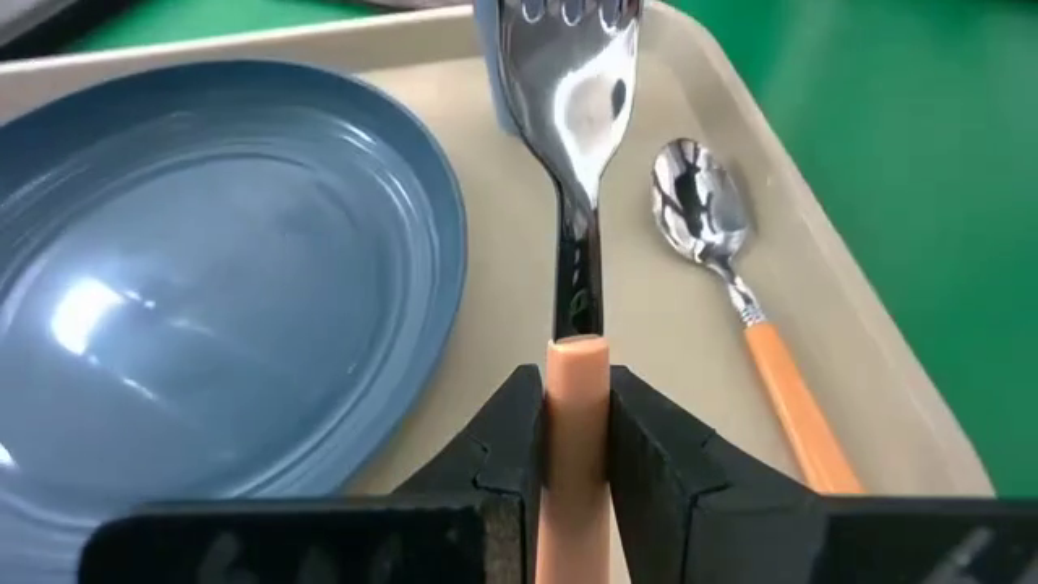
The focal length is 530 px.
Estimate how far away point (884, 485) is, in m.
0.184
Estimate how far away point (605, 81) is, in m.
0.093
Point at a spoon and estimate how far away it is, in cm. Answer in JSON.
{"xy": [701, 216], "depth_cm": 23.5}
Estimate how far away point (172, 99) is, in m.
0.266
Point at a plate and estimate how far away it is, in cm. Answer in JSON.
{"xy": [232, 211], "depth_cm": 25.5}
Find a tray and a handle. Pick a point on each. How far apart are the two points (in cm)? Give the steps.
Tray: pixel (412, 51), depth ≈ 30.9 cm
Handle: pixel (827, 469), depth ≈ 18.3 cm
Difference across the image ≈ 26.9 cm
Depth difference = 30.9 - 18.3 = 12.6 cm
Total distance = √(difference across the image² + depth difference²) = √(26.9² + 12.6²) = 29.7 cm
